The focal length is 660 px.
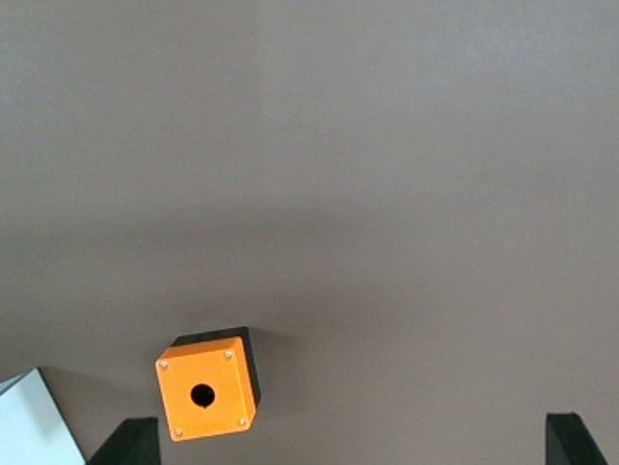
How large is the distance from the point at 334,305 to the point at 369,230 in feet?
0.267

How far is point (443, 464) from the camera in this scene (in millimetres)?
664

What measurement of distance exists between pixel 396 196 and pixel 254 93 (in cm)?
16.4

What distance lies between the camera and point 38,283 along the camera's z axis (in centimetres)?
67.4

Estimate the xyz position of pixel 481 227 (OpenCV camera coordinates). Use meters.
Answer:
(0.165, -0.005, 0.614)

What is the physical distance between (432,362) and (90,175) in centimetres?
37.5

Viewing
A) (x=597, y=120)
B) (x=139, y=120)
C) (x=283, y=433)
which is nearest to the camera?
(x=597, y=120)

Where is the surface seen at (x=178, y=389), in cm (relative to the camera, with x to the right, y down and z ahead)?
(-11.4, 13.9, 61.3)

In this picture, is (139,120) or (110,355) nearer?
(139,120)

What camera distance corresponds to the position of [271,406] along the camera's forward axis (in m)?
0.673

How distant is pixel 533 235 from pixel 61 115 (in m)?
0.461

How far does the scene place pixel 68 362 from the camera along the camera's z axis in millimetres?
687

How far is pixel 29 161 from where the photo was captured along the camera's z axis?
653 mm

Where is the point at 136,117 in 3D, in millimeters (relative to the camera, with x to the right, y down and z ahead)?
(-160, -109, 633)

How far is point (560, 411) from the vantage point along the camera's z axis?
0.640 metres

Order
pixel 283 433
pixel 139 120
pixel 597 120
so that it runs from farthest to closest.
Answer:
pixel 283 433, pixel 139 120, pixel 597 120

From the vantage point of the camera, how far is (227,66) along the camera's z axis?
61.3cm

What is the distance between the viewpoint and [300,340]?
65.6 cm

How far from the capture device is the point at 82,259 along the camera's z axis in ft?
2.182

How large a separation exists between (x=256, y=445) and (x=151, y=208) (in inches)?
10.15

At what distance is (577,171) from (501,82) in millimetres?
112

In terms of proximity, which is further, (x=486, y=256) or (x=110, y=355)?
(x=110, y=355)

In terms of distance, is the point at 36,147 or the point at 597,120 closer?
the point at 597,120
